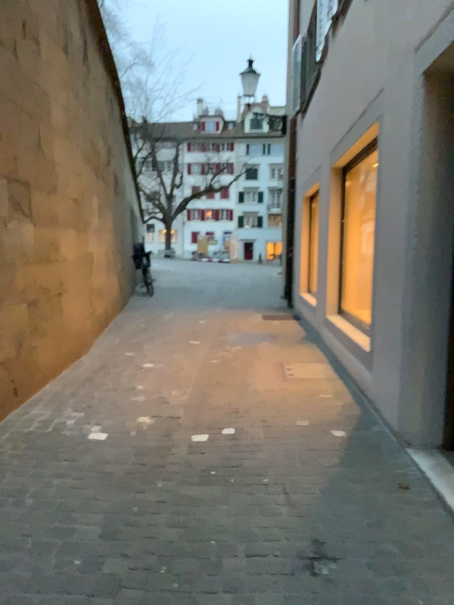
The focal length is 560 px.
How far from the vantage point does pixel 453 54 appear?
2.72m

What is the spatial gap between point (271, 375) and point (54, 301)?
6.52ft

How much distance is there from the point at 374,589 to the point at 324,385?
8.77 ft

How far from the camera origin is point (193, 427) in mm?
3665

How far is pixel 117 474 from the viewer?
293 cm

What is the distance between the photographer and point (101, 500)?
8.66 ft

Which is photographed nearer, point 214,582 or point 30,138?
point 214,582

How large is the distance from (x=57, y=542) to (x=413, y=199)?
8.20 ft

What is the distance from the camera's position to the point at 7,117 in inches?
154

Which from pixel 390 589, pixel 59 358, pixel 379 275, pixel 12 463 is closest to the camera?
pixel 390 589

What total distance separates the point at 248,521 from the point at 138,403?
1.88 meters

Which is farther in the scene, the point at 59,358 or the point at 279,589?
the point at 59,358

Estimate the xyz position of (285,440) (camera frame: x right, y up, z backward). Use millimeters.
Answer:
(353, -837, -3396)

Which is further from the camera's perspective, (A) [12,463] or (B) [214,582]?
(A) [12,463]

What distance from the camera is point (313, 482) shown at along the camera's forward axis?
9.22ft

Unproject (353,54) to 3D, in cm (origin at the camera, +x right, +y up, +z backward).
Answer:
(105, 206, -464)

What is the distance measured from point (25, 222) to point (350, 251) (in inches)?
97.0

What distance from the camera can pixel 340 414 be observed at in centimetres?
384

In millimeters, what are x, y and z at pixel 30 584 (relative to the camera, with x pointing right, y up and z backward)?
(-701, -1009, -2009)

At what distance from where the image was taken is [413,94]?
3068mm

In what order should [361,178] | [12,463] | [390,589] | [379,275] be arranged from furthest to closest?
1. [361,178]
2. [379,275]
3. [12,463]
4. [390,589]

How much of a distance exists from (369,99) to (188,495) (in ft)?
9.64

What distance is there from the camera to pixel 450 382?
303cm
